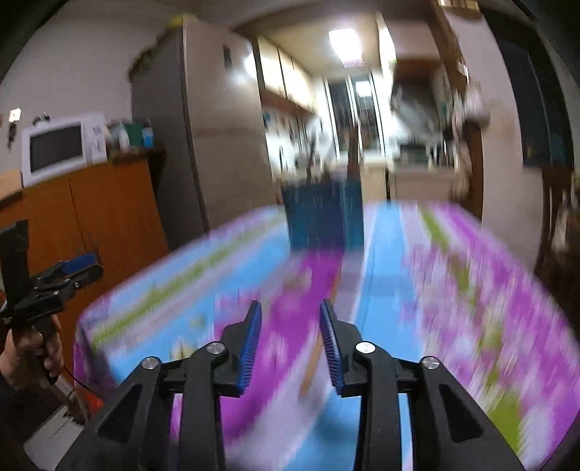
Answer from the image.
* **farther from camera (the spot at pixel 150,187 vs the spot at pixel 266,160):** spot at pixel 266,160
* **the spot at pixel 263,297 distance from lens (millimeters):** 307
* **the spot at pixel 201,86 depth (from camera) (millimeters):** 753
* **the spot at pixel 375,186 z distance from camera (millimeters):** 2698
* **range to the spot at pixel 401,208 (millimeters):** 639
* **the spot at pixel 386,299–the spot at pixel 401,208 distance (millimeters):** 490
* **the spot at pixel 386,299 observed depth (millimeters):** 252
